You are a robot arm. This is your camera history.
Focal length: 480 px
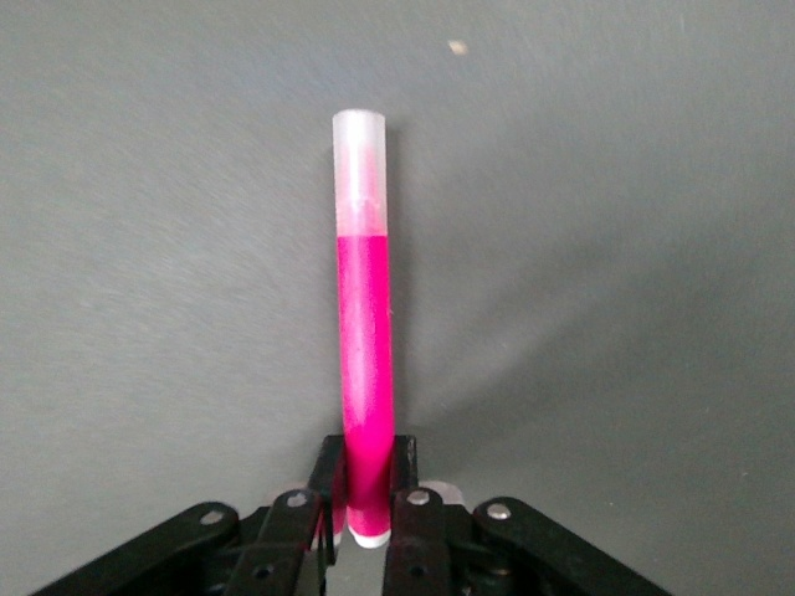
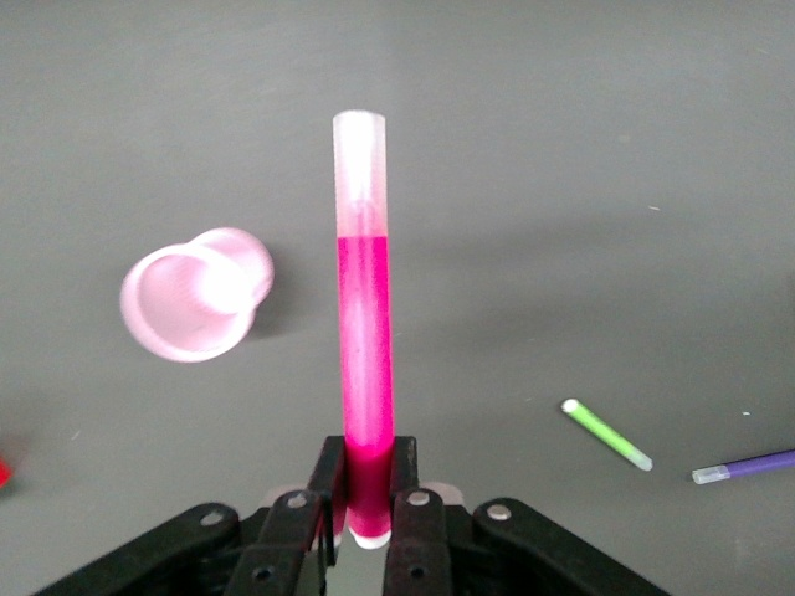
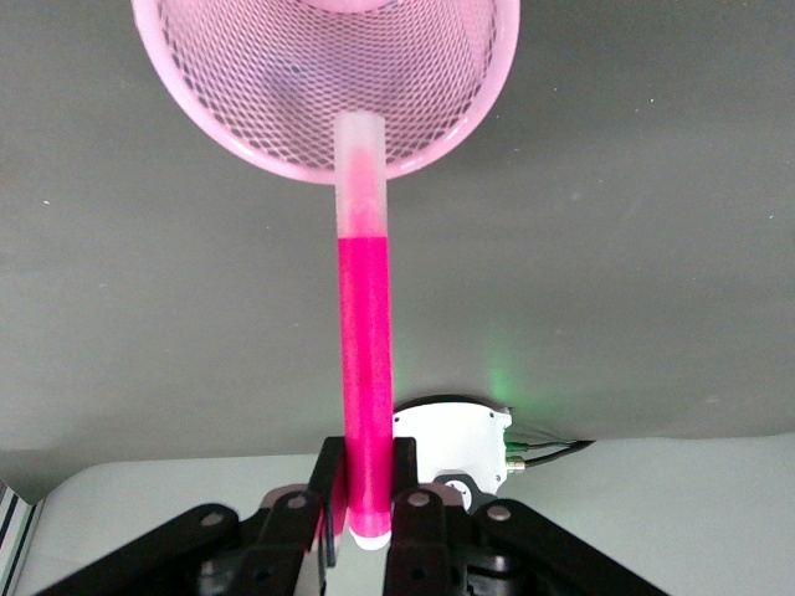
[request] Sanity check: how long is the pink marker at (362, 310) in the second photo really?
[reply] At full length, the pink marker at (362, 310) in the second photo measures close to 5.2 inches.
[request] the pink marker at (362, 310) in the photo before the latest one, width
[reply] To grasp the pink marker at (362, 310) in the photo before the latest one, the gripper must open about 0.6 inches.
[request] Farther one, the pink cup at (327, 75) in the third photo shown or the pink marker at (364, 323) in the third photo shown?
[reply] From the camera's viewpoint, the farther of the pink cup at (327, 75) in the third photo shown and the pink marker at (364, 323) in the third photo shown is the pink cup.
